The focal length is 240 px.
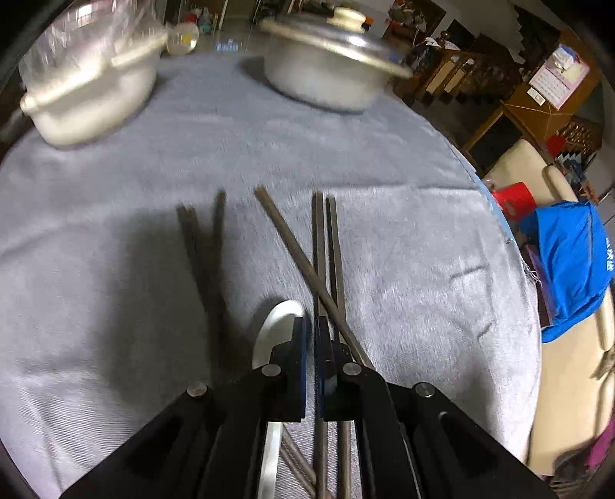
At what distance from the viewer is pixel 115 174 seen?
147 mm

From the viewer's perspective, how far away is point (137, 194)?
14.8cm

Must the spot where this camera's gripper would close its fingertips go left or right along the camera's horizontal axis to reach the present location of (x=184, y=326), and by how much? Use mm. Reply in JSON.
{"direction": "left", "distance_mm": 74}

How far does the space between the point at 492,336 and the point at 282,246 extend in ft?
0.867

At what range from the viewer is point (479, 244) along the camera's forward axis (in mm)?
269

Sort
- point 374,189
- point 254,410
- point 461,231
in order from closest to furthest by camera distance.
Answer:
point 254,410
point 374,189
point 461,231

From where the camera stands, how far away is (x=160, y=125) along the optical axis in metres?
0.185

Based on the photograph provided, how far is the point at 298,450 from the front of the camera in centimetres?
11.2

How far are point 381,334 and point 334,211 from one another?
0.106 meters

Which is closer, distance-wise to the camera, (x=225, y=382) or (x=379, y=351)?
(x=225, y=382)

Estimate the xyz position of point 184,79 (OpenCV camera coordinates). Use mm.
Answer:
(-182, -275, 236)

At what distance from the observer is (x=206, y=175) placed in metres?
0.175

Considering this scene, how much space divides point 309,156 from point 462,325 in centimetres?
23.4

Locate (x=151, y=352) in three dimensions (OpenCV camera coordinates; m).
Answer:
(-0.093, 0.054, 0.112)

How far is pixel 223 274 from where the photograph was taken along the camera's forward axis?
0.147 metres

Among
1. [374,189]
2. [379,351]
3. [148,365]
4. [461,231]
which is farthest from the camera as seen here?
[461,231]

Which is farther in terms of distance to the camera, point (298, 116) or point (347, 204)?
point (298, 116)

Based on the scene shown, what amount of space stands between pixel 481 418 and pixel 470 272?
0.570 feet

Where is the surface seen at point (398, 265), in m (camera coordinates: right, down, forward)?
(0.081, 0.002, 0.198)

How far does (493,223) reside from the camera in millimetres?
321

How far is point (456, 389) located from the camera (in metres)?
0.165

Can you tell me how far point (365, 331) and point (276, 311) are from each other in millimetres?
68

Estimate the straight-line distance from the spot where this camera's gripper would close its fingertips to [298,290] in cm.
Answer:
3.3

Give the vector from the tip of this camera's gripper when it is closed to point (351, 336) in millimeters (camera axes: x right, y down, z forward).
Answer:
(30, 15, 20)

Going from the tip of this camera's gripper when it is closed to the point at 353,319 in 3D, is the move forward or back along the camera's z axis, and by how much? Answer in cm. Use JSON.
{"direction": "forward", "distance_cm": 3.3}

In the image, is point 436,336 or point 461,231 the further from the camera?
point 461,231

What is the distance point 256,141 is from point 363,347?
210 mm
